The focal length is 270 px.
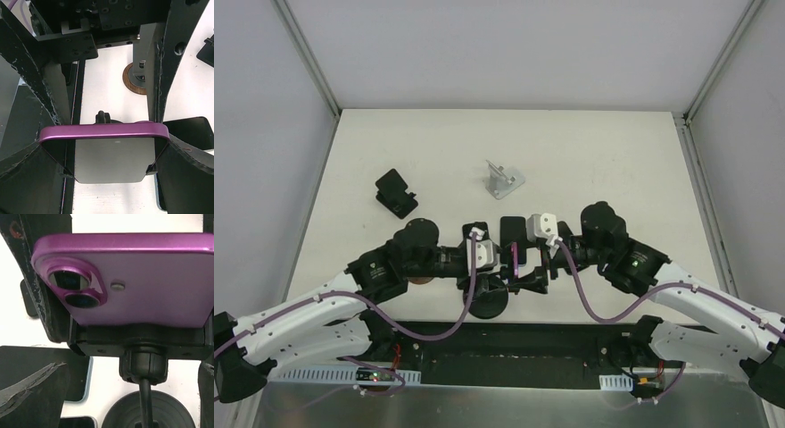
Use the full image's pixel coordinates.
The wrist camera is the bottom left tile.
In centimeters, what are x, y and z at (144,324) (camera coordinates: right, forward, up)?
(2.0, 13.5, -0.2)

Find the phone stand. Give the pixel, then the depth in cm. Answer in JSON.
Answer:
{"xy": [144, 399], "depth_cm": 14.8}

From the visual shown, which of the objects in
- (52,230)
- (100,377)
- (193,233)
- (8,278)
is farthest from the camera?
(8,278)

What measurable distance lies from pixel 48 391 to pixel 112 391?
229mm

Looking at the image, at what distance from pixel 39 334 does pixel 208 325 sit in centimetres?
30.3

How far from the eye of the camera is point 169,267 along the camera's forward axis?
0.299ft

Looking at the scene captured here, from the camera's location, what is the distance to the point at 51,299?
0.389ft

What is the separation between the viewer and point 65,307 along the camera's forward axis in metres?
0.13

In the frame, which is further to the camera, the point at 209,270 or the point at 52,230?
the point at 52,230

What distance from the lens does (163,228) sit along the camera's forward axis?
42.1 cm

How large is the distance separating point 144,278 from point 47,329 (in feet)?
0.18

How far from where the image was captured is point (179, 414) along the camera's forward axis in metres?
0.30

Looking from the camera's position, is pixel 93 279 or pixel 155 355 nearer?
pixel 93 279

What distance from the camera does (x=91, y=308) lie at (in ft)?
0.41

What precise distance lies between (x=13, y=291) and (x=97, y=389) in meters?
0.21

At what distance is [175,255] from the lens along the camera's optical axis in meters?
0.08

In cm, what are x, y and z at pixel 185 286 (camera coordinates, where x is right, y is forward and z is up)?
(3.0, 10.1, 1.3)

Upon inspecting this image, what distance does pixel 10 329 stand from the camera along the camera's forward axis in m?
0.41
